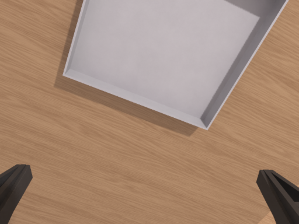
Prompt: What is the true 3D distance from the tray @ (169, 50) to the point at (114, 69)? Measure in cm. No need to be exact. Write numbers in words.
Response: nine centimetres

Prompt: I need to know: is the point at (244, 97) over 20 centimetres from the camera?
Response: yes

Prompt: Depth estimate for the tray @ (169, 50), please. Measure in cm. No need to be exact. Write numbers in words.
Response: thirty-nine centimetres

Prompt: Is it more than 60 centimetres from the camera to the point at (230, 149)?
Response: no

